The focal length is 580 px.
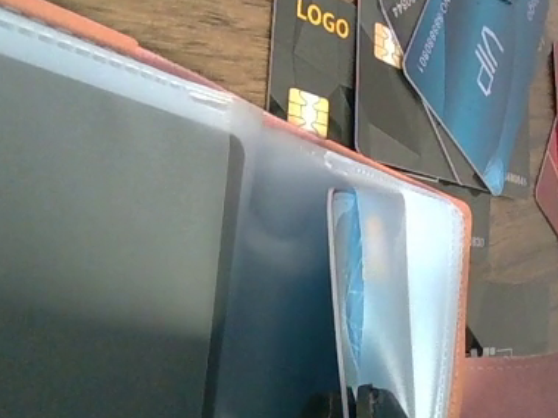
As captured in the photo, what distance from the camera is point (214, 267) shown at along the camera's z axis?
9.7cm

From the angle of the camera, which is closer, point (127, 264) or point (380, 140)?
point (127, 264)

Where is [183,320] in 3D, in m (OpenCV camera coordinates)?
(-0.015, 0.018, 0.093)

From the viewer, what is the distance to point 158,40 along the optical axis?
0.095 metres

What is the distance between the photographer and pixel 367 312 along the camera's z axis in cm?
11.4

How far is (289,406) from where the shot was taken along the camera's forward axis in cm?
10.8

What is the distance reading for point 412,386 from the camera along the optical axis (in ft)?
0.415

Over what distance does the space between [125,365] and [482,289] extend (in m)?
0.109

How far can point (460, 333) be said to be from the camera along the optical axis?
13.4 cm

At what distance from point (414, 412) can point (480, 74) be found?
0.093 m

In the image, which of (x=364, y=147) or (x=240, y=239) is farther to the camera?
(x=364, y=147)

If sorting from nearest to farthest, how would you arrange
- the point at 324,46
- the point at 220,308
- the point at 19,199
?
the point at 19,199 → the point at 220,308 → the point at 324,46

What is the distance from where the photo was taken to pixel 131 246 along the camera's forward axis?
8.7 cm

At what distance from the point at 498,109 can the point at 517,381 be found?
0.078 meters

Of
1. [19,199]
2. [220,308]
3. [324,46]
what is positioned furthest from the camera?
[324,46]

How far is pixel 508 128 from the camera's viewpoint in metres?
0.169

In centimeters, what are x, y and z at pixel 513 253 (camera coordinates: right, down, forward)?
(7.4, 1.4, 17.4)

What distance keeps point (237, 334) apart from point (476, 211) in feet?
0.285

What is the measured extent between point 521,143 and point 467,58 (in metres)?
0.044

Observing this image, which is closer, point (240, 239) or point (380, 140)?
point (240, 239)

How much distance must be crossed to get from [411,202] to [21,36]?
0.270ft

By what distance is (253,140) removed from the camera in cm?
10.3

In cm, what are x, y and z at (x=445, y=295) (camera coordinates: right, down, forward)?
(3.9, 2.0, 13.1)
